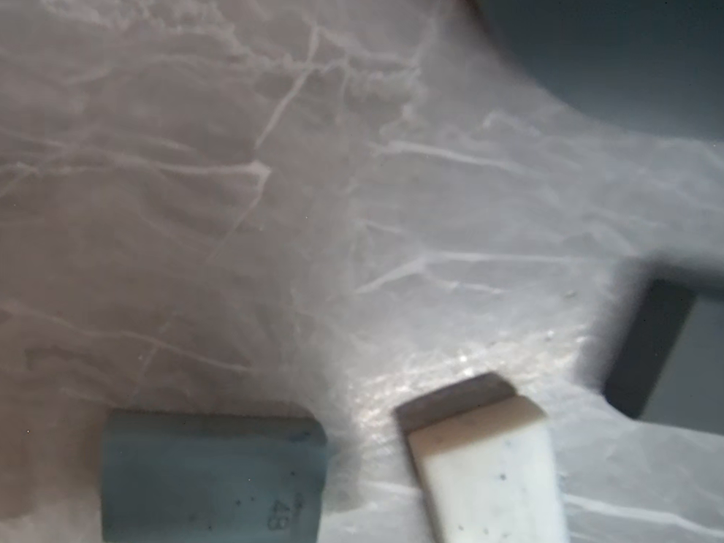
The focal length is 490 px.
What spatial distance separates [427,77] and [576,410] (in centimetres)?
7.2

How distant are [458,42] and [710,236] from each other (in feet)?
0.20

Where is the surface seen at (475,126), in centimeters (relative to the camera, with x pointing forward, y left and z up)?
(9.7, -1.8, 2.3)

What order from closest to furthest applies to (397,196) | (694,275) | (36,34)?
(36,34)
(397,196)
(694,275)

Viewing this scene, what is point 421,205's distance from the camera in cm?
9.7

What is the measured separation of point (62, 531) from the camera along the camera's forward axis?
0.09 m

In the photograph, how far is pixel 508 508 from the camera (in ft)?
0.35

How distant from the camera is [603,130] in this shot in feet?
0.34

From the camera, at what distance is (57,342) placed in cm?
8.3

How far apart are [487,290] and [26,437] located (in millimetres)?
97

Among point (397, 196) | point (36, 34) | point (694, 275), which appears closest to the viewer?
point (36, 34)

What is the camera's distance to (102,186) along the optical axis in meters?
0.08

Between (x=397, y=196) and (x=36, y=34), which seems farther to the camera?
(x=397, y=196)

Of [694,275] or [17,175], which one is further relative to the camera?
[694,275]

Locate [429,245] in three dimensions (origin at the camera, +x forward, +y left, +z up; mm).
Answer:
(100, -11, 4)

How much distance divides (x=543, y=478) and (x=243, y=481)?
0.06m

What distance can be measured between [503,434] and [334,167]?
0.06 m

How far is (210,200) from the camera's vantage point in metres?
0.09

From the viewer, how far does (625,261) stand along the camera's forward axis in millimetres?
112

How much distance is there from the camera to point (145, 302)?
0.09m

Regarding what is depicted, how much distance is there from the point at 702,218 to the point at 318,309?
0.236 feet

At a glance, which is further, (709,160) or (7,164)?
(709,160)

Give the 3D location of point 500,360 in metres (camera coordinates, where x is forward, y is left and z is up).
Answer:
(0.110, -0.026, -0.017)
